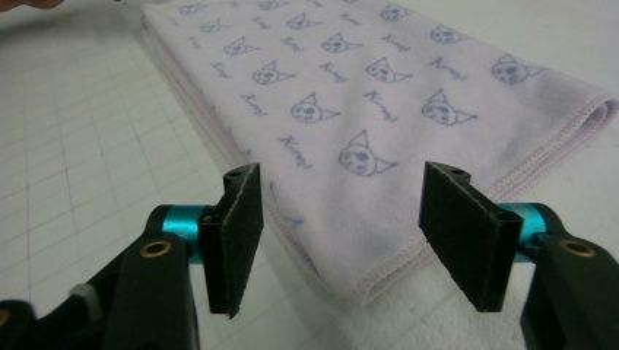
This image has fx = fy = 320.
what is distance of the point at (x=124, y=175) to the camera
Tell me briefly.
Answer:
The depth of the point at (x=124, y=175) is 19.8 cm.
Camera-to-point at (x=320, y=114) range? Use a full sentence.
Answer:
The point at (x=320, y=114) has a depth from the camera of 20.1 cm.
What's the z-distance of the point at (x=289, y=209) from the camera? Use a full sentence.
Answer:
From the lens, the point at (x=289, y=209) is about 14.9 cm away.
I'd like to know which is nearer the camera: the point at (x=50, y=152) or the point at (x=609, y=175). Use a full sentence.
Answer:
When the point at (x=50, y=152) and the point at (x=609, y=175) are compared by distance to the camera, the closer is the point at (x=609, y=175).
is the point at (x=402, y=59) behind the point at (x=393, y=203) depth-wise
Answer:
yes
What distance is there between the point at (x=402, y=59) and the point at (x=393, y=203)? Use a full sentence.
Answer:
The vector from the point at (x=402, y=59) to the point at (x=393, y=203) has a length of 13.1 cm.
